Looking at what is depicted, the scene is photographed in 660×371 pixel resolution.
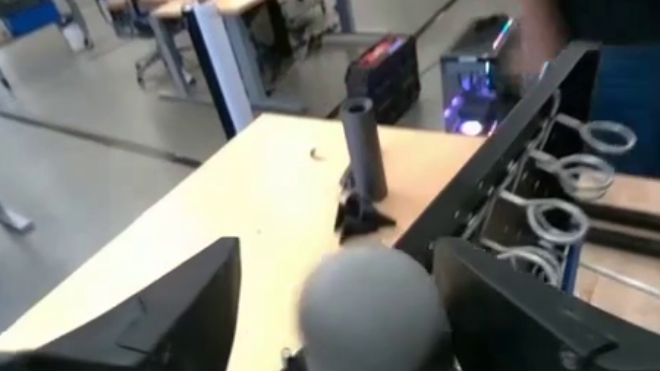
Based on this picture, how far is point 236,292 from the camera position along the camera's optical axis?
9.8cm

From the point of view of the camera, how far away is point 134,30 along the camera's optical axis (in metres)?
3.485

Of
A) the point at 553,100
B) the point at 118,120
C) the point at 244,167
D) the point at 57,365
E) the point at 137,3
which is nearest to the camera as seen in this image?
the point at 57,365

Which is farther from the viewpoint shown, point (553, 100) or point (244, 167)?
point (244, 167)

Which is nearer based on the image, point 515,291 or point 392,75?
point 515,291

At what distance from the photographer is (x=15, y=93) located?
4888mm

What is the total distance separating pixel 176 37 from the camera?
3.644m

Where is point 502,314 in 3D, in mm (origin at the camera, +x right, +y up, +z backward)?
(28, -21, -80)

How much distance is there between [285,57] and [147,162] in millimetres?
1505

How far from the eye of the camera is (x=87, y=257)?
2417 mm

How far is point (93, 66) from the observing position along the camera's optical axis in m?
5.024

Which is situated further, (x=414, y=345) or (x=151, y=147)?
(x=151, y=147)

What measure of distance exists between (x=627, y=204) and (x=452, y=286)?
80.1cm

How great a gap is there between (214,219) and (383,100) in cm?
173.1

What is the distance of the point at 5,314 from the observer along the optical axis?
2.185m

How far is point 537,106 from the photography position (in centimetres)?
25.7

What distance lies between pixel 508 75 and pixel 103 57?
4599 mm

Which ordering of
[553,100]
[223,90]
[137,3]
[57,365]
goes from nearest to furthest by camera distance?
[57,365], [553,100], [223,90], [137,3]

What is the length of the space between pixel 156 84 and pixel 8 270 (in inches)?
90.55

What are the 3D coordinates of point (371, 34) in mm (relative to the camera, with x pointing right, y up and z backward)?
(348, 1286, -4039)

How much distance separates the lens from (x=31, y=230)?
2735mm

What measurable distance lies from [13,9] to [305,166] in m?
5.406

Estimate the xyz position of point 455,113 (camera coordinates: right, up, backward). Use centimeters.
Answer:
(60.0, 34.8, -232.6)
